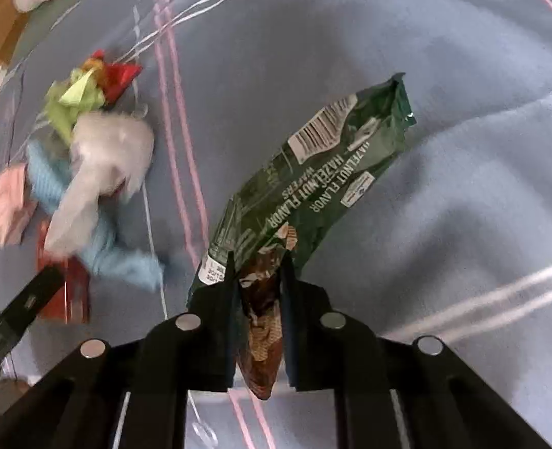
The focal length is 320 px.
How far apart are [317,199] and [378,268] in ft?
0.239

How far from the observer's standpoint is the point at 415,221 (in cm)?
15.6

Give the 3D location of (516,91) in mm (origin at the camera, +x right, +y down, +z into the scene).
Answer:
(152, -75, 141)

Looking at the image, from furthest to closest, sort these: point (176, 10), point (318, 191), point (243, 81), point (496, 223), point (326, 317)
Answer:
1. point (176, 10)
2. point (243, 81)
3. point (496, 223)
4. point (318, 191)
5. point (326, 317)

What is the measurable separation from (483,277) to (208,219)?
0.167 metres

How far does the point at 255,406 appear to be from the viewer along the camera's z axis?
169mm

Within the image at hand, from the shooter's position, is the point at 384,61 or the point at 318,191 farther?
the point at 384,61

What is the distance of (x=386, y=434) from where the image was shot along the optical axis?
45mm

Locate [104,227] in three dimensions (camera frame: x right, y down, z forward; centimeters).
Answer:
(-12.5, 0.6, 20.7)

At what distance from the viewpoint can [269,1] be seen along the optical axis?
217mm

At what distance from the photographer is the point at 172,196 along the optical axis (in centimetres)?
21.4

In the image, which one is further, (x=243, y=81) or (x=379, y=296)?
(x=243, y=81)

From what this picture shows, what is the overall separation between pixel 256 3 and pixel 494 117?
0.209 metres

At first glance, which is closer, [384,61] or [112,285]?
[384,61]

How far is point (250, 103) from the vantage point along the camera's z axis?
205 mm

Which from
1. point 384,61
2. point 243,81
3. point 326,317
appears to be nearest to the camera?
point 326,317

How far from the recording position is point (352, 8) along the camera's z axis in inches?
7.43

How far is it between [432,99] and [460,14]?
0.267 feet

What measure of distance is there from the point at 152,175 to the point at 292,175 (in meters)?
0.155

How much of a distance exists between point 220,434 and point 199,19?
33.8 centimetres

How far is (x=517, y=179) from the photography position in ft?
0.450

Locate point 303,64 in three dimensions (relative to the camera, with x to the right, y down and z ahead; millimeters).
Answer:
(20, -108, 195)

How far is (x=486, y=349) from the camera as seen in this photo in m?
0.131
